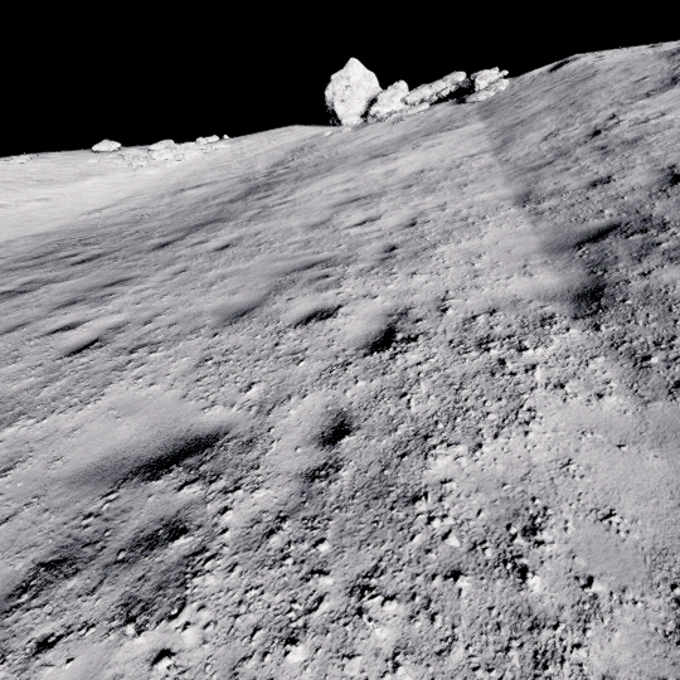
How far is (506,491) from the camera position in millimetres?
2607

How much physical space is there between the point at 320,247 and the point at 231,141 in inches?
871

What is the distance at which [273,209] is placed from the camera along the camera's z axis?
36.3 feet

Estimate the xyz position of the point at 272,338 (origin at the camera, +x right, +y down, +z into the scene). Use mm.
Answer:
(-794, -30, 4681)

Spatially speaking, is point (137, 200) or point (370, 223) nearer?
point (370, 223)

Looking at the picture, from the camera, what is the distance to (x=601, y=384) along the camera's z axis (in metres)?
3.27

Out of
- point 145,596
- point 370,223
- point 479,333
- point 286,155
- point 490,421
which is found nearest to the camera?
point 145,596

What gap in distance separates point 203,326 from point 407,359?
2.82 m

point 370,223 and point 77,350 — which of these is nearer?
point 77,350

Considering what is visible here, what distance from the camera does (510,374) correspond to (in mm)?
3530

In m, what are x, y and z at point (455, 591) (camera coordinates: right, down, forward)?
(0.59, 1.28, 2.15)

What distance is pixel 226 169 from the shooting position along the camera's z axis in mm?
18957

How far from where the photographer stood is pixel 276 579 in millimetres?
2316

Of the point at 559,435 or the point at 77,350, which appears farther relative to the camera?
the point at 77,350

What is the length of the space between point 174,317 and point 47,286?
480 cm

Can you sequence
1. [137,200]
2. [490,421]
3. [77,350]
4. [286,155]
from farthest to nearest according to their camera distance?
1. [286,155]
2. [137,200]
3. [77,350]
4. [490,421]

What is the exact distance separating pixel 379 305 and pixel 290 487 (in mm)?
2694

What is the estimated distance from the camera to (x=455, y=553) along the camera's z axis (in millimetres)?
2323

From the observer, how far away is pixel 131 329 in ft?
18.5

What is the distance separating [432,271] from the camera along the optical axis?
18.3 feet

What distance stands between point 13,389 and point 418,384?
4.69 m

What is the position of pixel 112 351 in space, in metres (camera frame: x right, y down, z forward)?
(-2.94, 0.15, 5.09)

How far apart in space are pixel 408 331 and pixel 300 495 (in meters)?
2.18
